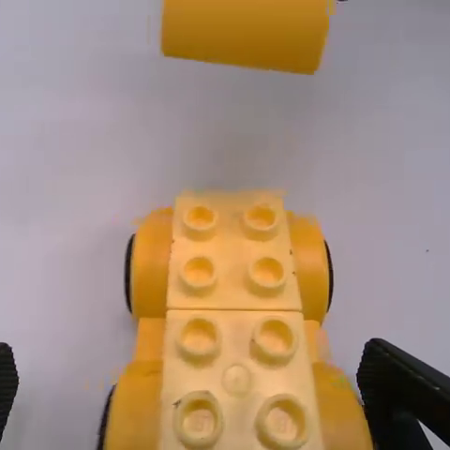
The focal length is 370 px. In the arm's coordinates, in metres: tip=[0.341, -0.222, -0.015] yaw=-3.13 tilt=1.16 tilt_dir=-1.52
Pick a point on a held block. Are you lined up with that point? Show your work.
Held block: pixel (237, 379)
Going straight down, the gripper lands at: (188, 361)
Error right in the image ~ 0.012 m
Error up in the image ~ -0.010 m
Image right, in the arm's axes = (cos(yaw), sin(yaw)) = (cos(-3.13), sin(-3.13)) = (-1.000, -0.012)
Image up, in the arm's axes = (-sin(yaw), cos(yaw)) = (0.012, -1.000)
Move = error right * image right + error up * image up = 0.012 * (-1.000, -0.012) + (-0.010) * (0.012, -1.000) = (-0.012, 0.010) m
Goal = tip + move = (0.341, -0.222) + (-0.012, 0.010) = (0.329, -0.212) m
Distance to move = sqrt((-0.012)**2 + 0.010**2) = 0.016 m
Lined up (within 0.02 m)? 0.016 < 0.02, so yes
